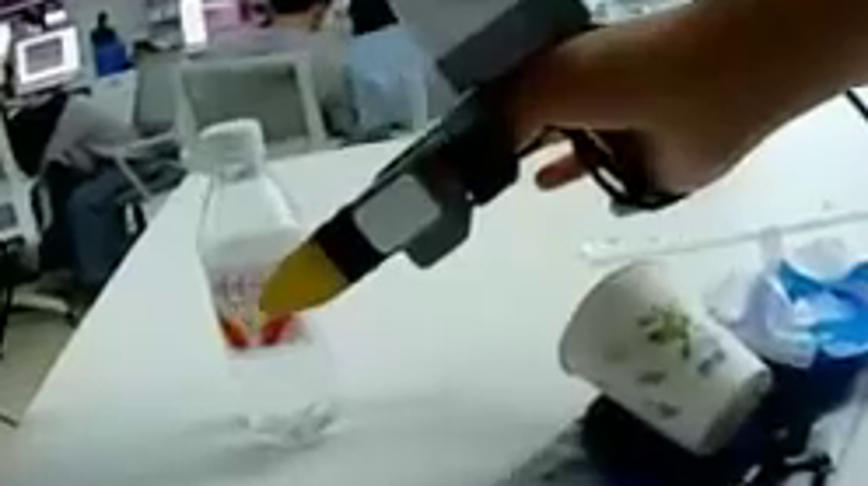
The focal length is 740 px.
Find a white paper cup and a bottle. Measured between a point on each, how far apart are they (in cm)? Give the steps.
White paper cup: at (645, 340), depth ≈ 32.6 cm
Bottle: at (278, 361), depth ≈ 38.1 cm
Offset across the image ≈ 18.0 cm
Depth offset = 38.1 - 32.6 = 5.5 cm
Distance = √(offset across the image² + depth offset²) = √(18.0² + 5.5²) = 18.8 cm
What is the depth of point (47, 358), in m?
2.276
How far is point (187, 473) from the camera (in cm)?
38.4
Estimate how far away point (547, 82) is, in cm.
26.1
